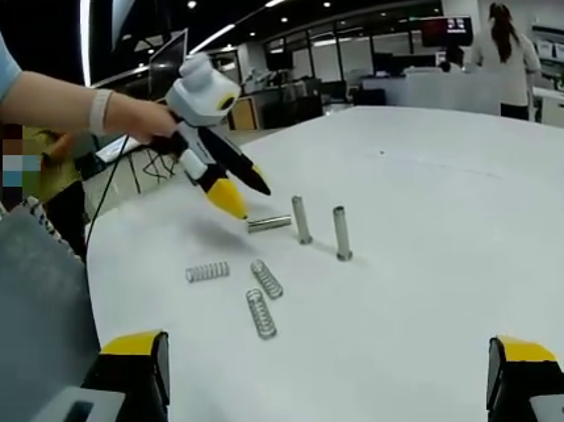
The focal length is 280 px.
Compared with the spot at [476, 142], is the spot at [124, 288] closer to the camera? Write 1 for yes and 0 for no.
1
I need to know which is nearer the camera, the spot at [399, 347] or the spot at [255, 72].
The spot at [399, 347]
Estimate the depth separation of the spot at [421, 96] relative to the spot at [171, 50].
Approx. 0.399 m
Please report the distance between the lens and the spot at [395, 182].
Approx. 0.417 m
